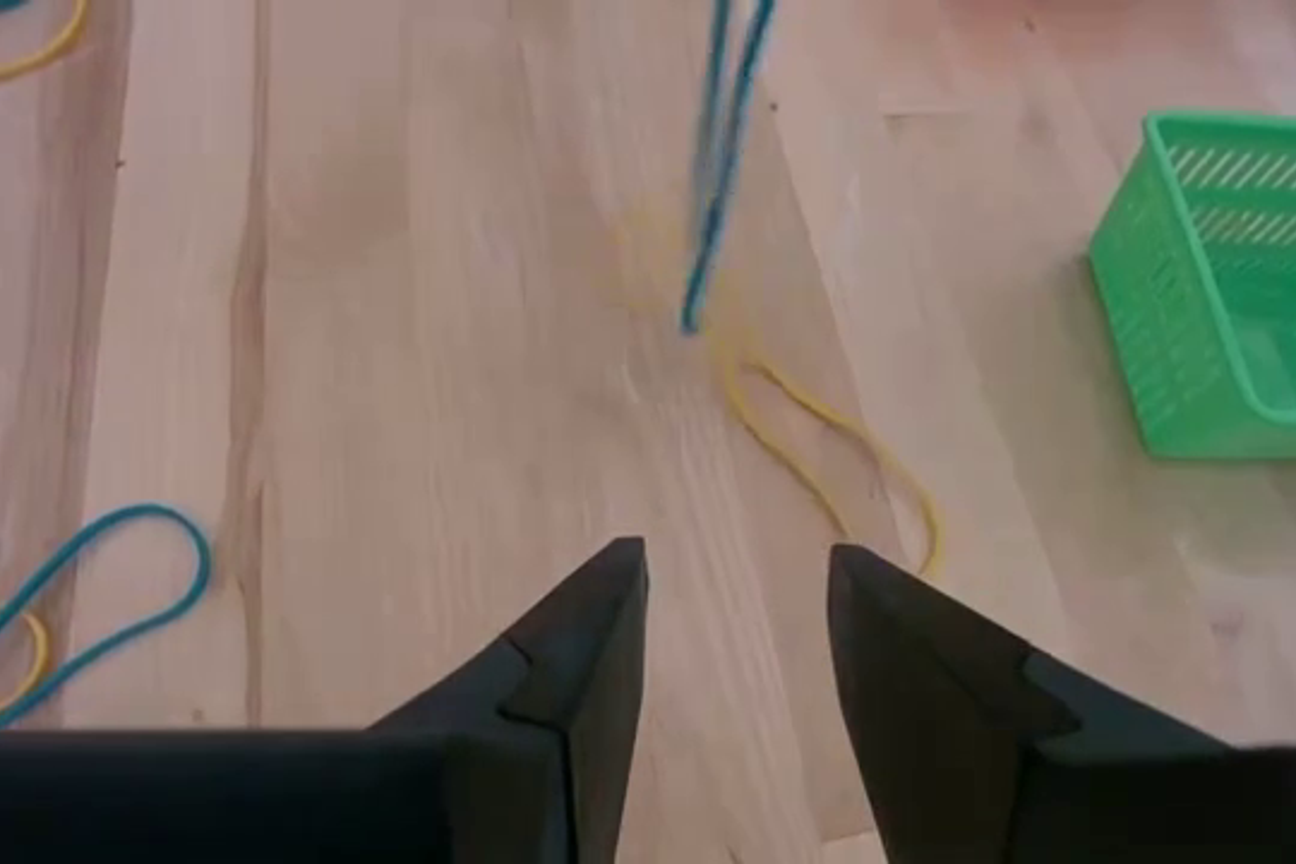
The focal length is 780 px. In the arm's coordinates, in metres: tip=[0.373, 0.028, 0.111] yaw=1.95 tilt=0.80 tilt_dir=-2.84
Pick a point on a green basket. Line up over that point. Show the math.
Green basket: at (1261, 255)
Spot straight below the gripper: (679, 683)
Gap right in the picture ~ 0.231 m
Gap up in the picture ~ 0.163 m
Picture right, in the arm's axes = (cos(yaw), sin(yaw)) = (cos(1.95), sin(1.95)) = (-0.370, 0.929)
Picture up, in the arm's axes = (-sin(yaw), cos(yaw)) = (-0.929, -0.370)
Move = gap right * picture right + gap up * picture up = 0.231 * (-0.370, 0.929) + 0.163 * (-0.929, -0.370) = (-0.237, 0.154) m
Goal = tip + move = (0.373, 0.028) + (-0.237, 0.154) = (0.136, 0.182) m
Length of the move = sqrt((-0.237)**2 + 0.154**2) = 0.283 m
Lined up before moving (within 0.02 m)? 0.283 >= 0.02, so no
